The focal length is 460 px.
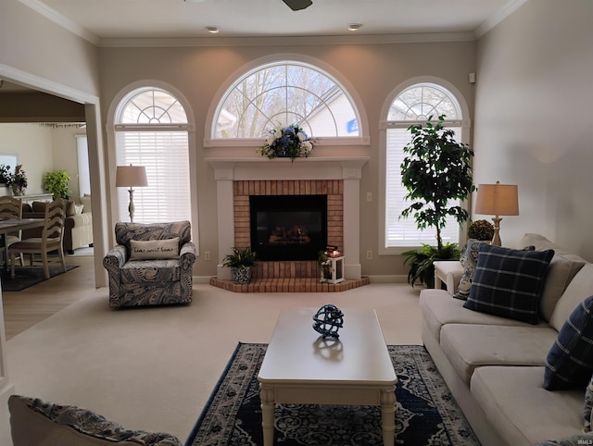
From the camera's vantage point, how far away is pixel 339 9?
468cm

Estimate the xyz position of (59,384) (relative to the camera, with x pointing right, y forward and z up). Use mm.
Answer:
(-1623, 3178, -1108)

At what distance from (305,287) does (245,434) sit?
303 centimetres

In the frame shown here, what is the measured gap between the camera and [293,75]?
582cm

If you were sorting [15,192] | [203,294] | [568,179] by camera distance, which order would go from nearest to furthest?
[568,179], [203,294], [15,192]

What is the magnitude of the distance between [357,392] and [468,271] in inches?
62.9

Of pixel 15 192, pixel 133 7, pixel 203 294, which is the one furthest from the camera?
pixel 15 192

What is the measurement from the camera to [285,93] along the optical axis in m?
5.84

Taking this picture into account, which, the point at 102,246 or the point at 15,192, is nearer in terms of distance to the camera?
the point at 102,246

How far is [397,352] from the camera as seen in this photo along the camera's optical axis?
3.68 metres

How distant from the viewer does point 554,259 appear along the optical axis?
2.96 meters

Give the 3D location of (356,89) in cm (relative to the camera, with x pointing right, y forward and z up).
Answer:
(73, 569, 164)

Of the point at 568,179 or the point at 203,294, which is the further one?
the point at 203,294

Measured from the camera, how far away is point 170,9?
15.1 ft

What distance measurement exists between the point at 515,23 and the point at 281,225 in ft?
11.1

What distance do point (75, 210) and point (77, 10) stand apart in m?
5.15

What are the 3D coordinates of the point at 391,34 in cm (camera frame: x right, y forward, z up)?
(114, 556, 226)

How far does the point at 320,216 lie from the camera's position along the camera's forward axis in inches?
234

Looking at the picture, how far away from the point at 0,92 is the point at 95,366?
4.75 metres

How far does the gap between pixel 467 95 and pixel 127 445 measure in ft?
18.7

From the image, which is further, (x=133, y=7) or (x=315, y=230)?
(x=315, y=230)

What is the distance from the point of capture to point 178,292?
4.90 metres

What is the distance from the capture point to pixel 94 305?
5.04 meters
